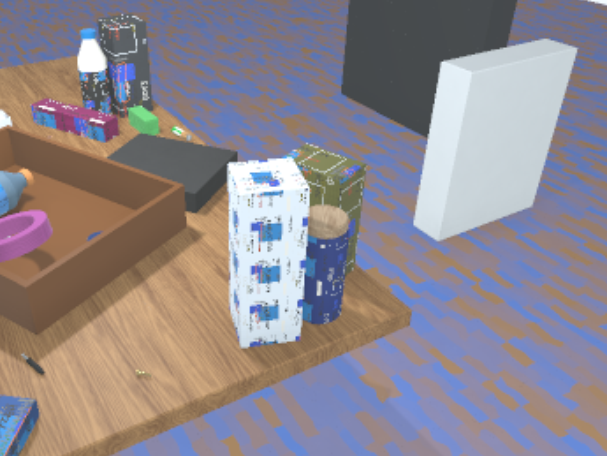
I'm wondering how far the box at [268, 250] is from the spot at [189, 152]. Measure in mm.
480

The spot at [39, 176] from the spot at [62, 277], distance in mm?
394

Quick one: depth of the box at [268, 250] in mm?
699

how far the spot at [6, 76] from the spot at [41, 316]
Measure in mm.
990

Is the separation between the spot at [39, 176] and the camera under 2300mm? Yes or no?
yes

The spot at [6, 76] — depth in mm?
1519

